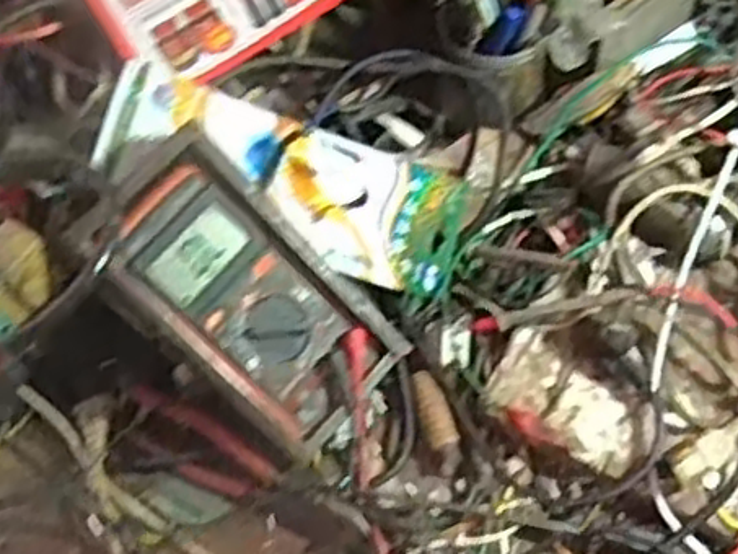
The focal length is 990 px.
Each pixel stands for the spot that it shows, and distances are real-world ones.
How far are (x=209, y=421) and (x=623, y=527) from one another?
270mm

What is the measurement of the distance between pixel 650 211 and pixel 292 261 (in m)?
0.250

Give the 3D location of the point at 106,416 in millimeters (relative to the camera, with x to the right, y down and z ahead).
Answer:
(-172, 91, 649)

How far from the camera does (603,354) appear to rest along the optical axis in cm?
64.9

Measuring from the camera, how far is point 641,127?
72.2 centimetres

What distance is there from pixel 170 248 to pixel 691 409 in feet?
1.145

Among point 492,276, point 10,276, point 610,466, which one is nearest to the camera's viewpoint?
point 10,276

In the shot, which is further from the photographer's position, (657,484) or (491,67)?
(491,67)

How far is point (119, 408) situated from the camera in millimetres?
652

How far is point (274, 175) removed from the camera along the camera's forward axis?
0.669 metres

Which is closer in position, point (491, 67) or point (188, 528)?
point (188, 528)

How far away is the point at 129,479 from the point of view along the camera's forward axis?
63.5cm

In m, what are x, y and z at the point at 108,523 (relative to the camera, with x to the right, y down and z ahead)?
(-0.162, 0.154, 0.615)

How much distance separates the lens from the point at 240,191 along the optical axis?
60.8 centimetres

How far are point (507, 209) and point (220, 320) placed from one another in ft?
0.765

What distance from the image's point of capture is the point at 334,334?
629mm

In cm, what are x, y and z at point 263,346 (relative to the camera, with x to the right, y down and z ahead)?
(-6.7, 4.4, 62.2)

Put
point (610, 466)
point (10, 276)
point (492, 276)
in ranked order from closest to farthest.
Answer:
point (10, 276)
point (610, 466)
point (492, 276)

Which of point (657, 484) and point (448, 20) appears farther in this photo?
point (448, 20)

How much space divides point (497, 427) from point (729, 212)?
214 mm

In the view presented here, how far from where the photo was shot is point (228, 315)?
2.008 feet

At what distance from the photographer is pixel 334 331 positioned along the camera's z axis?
2.065ft

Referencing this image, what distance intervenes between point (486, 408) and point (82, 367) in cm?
28.1
